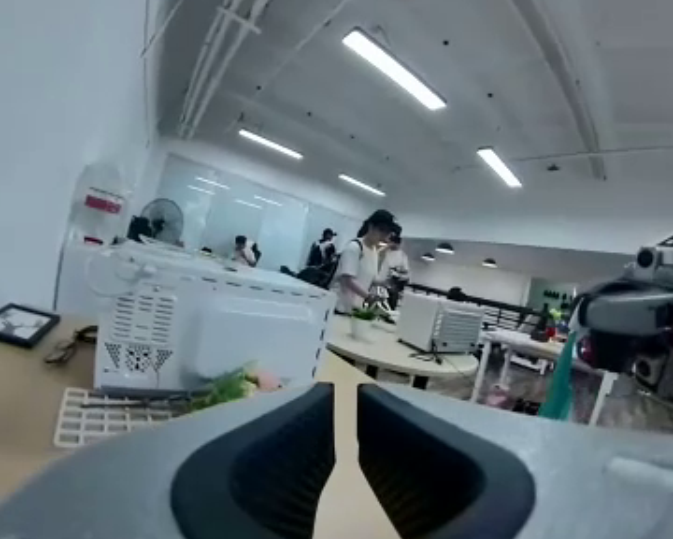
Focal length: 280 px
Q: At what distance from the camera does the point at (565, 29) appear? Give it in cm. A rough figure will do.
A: 155 cm, roughly.
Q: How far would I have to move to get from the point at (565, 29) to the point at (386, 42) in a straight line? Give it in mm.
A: Straight line: 1894 mm.
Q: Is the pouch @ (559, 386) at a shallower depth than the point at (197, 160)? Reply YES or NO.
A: YES
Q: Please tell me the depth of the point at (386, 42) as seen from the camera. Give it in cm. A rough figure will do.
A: 263 cm.
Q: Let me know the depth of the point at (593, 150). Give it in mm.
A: Roughly 2987 mm from the viewpoint.
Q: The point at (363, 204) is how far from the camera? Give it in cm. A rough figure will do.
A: Maybe 603 cm.
